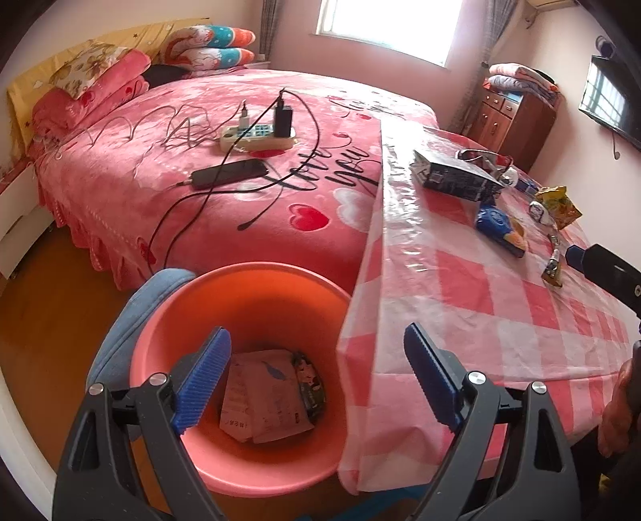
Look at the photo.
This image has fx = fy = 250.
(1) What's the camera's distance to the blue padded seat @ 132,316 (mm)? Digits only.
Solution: 210
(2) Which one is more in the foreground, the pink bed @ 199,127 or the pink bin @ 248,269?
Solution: pink bin
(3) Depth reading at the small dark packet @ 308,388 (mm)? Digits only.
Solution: 334
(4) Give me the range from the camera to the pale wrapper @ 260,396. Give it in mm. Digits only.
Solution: 311
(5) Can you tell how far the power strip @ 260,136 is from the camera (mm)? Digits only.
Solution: 475
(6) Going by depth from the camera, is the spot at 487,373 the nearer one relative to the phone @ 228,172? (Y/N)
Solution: Y
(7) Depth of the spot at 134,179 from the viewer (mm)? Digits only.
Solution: 368
